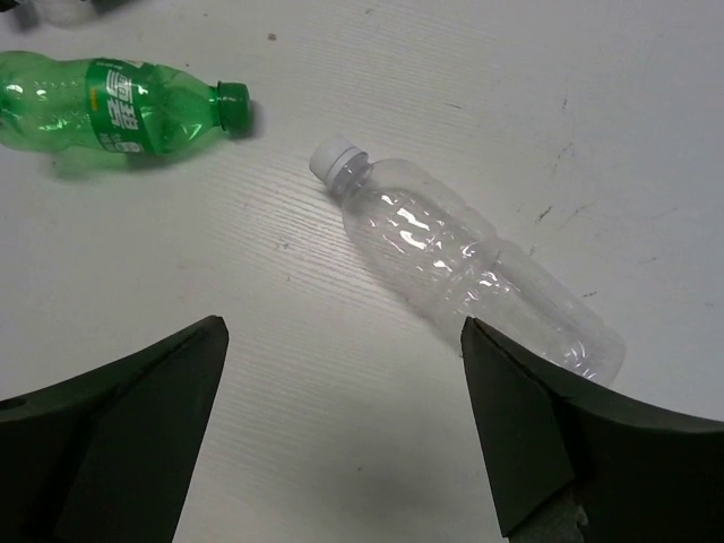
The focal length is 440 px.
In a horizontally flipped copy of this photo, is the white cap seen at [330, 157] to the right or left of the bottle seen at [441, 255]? right
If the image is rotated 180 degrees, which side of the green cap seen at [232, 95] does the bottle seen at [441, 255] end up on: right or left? left
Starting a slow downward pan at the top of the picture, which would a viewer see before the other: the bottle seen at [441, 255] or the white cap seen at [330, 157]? the white cap
